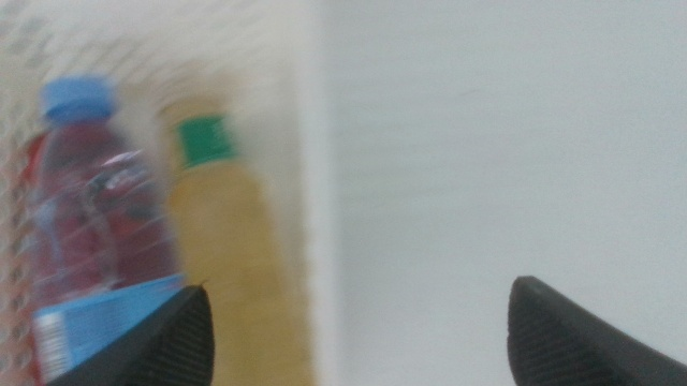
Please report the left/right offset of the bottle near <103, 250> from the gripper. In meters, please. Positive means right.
-0.111
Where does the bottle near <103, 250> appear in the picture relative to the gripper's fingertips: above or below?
above
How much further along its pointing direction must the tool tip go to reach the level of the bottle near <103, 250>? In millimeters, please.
94
